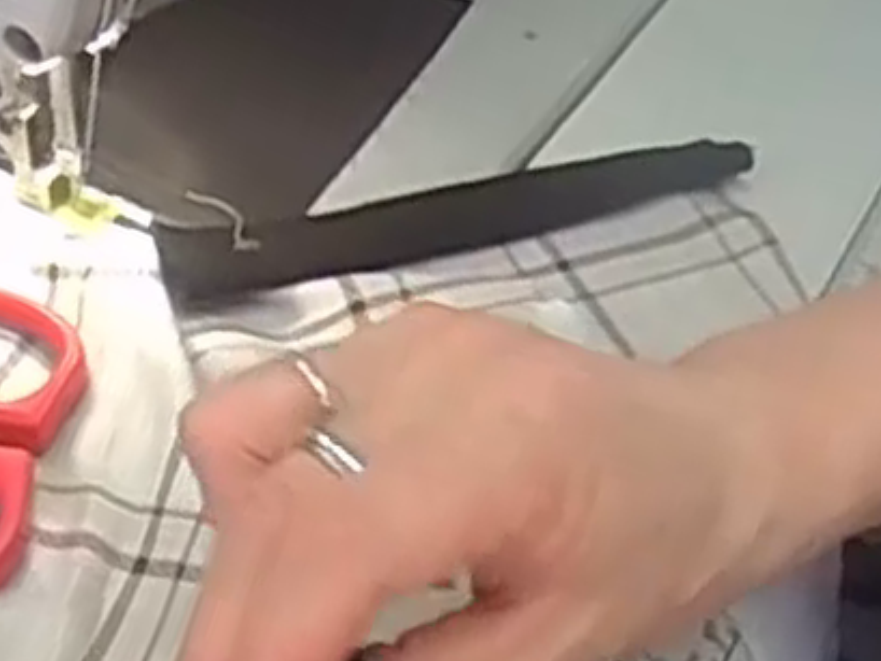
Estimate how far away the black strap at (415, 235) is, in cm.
42.2
